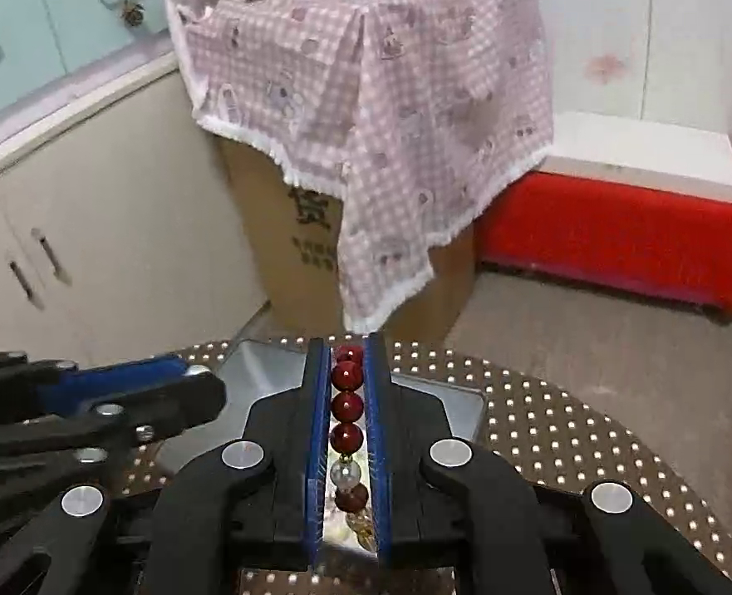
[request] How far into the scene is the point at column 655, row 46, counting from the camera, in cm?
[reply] 110.2 centimeters.
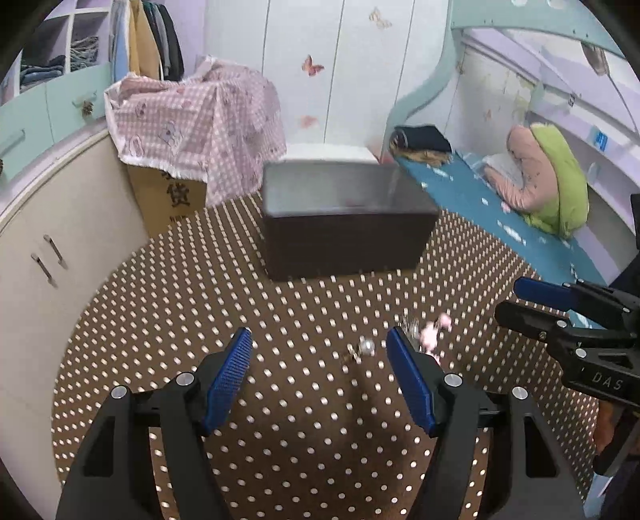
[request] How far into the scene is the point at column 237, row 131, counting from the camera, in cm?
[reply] 73.0 centimeters.
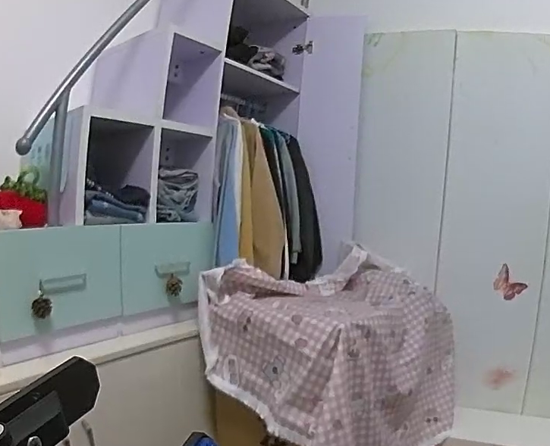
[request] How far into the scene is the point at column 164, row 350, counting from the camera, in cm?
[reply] 120.5 centimeters.
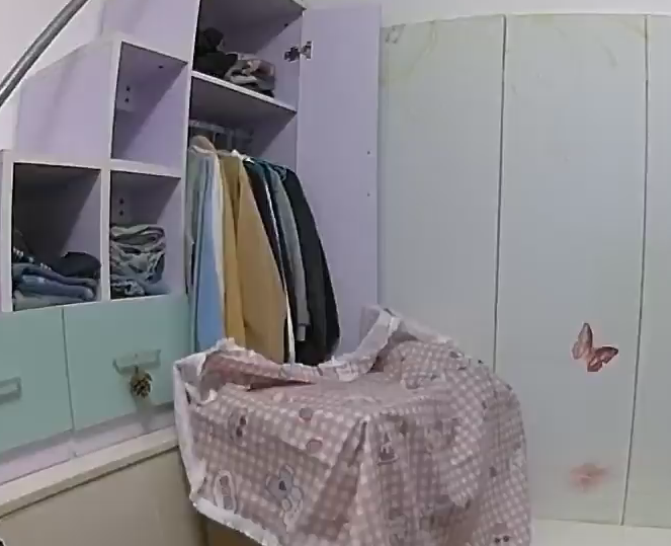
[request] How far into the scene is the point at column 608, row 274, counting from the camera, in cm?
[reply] 158.3 centimeters.
